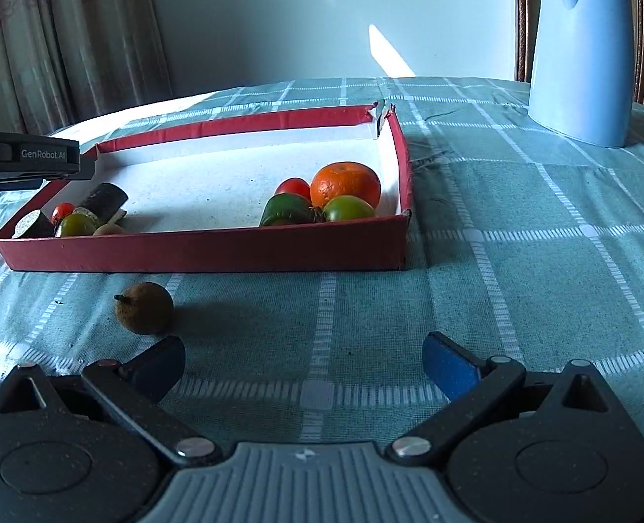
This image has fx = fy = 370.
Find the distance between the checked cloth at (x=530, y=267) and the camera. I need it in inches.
7.3 inches

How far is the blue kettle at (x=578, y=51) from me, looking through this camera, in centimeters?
28.5 centimeters

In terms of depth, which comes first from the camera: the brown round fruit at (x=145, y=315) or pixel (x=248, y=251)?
the brown round fruit at (x=145, y=315)

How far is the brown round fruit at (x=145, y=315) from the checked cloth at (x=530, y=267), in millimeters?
206 millimeters

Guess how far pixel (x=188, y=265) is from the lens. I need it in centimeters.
20.0 centimeters

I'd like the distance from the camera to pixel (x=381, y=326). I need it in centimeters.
16.7 centimeters

